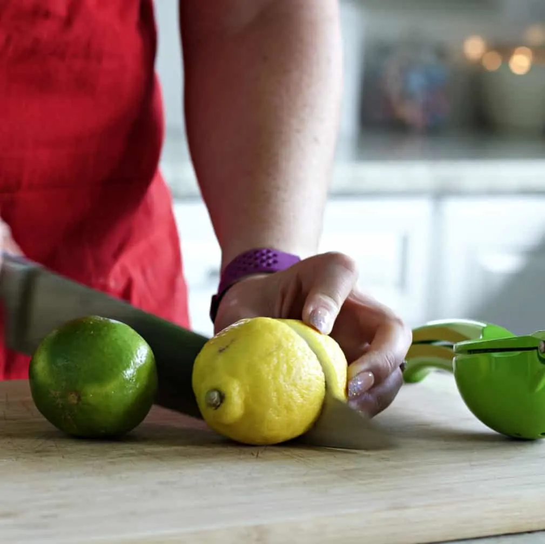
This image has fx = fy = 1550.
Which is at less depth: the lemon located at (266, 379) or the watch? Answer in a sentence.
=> Between the lemon located at (266, 379) and the watch, the lens is nearest to the lemon.
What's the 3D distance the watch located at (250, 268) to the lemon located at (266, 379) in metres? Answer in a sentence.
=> The distance separating the watch located at (250, 268) and the lemon located at (266, 379) is roughly 0.147 m.
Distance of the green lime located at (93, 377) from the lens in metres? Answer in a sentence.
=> The green lime located at (93, 377) lies at roughly 0.731 m from the camera.
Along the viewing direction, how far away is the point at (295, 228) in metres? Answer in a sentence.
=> The camera sees the point at (295, 228) at a depth of 0.887 m.
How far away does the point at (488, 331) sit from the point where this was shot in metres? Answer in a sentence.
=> The picture puts the point at (488, 331) at a depth of 0.809 m.
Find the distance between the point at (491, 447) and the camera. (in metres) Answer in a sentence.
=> The z-distance from the camera to the point at (491, 447) is 0.751 m.
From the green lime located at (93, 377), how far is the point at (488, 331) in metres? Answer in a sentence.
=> The vector from the green lime located at (93, 377) to the point at (488, 331) has a length of 0.212 m.
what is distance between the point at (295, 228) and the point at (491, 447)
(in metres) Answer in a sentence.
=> Measured in 3D, the distance from the point at (295, 228) to the point at (491, 447) is 0.198 m.
